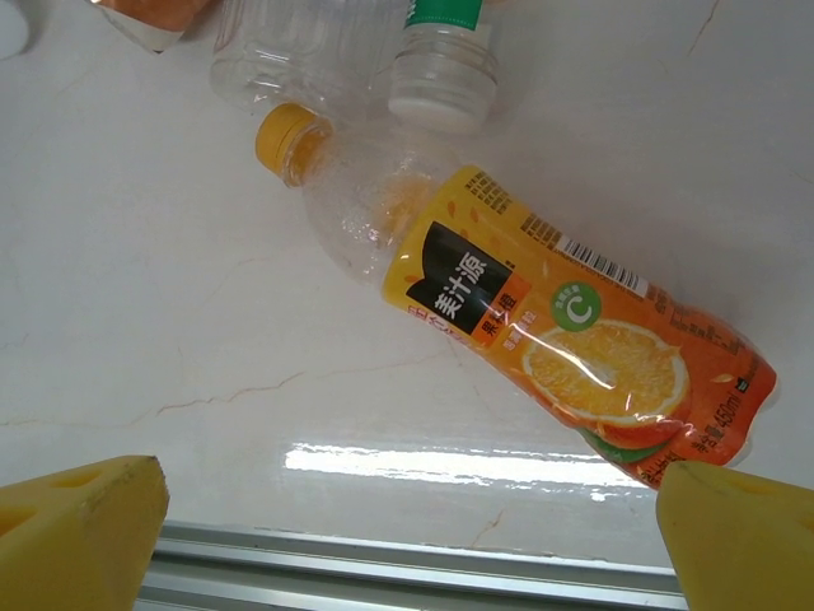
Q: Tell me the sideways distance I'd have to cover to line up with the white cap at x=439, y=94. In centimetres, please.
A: Best guess: 1.0 centimetres to the right.
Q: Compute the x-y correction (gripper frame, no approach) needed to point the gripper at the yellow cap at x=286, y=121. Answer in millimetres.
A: The in-plane displacement from the gripper axis to the yellow cap at x=286, y=121 amounts to 50 millimetres to the left and 48 millimetres up.
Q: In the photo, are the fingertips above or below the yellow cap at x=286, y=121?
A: In the photo, the fingertips are below the yellow cap at x=286, y=121.
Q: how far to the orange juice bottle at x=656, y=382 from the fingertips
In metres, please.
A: The fingertips are 0.097 metres from the orange juice bottle at x=656, y=382.
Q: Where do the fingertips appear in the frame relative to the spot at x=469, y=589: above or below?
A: The fingertips appear above the spot at x=469, y=589 in the frame.
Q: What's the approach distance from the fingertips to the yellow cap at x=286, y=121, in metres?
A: That'd be 0.141 metres.
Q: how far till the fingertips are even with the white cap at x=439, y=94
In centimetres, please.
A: It's 12.8 centimetres.
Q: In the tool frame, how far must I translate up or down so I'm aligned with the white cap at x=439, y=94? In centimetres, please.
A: The TCP, moving up or down in the end effector's frame to center on the white cap at x=439, y=94, needs to go 5.9 centimetres up.
